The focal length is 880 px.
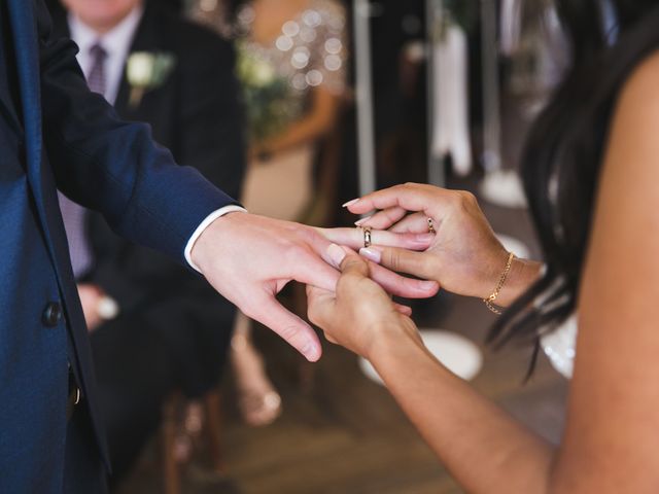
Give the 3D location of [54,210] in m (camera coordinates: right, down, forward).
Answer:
(-0.32, -0.04, 1.02)

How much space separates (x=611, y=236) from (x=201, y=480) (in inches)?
78.2

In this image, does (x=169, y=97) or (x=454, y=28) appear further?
(x=454, y=28)

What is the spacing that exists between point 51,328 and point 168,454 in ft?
4.15

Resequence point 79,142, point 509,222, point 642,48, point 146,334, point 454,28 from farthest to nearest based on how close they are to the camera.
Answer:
point 509,222, point 454,28, point 146,334, point 79,142, point 642,48

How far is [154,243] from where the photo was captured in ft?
3.74

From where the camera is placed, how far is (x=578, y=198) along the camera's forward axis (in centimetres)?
81

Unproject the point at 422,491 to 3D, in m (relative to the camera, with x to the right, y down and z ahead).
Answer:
(0.25, 0.65, 2.33)

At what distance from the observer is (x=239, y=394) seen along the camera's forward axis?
2863 millimetres

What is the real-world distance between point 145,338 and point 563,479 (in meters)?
1.50

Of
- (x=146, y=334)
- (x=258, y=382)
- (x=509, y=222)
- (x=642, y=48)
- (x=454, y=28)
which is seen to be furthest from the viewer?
(x=509, y=222)

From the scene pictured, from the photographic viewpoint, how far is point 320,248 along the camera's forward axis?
3.95ft

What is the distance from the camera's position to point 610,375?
29.6 inches

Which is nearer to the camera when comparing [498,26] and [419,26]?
[419,26]

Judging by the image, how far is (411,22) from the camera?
392 centimetres

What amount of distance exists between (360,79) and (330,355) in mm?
1017

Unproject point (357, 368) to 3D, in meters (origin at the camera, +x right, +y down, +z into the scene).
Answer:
(0.10, 0.43, 3.05)

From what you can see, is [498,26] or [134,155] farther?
[498,26]

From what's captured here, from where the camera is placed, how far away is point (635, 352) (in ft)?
2.41

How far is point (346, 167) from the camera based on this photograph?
3848 mm

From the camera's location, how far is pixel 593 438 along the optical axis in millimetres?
771

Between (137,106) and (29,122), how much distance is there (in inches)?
46.9

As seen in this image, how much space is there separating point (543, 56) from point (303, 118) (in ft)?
7.04
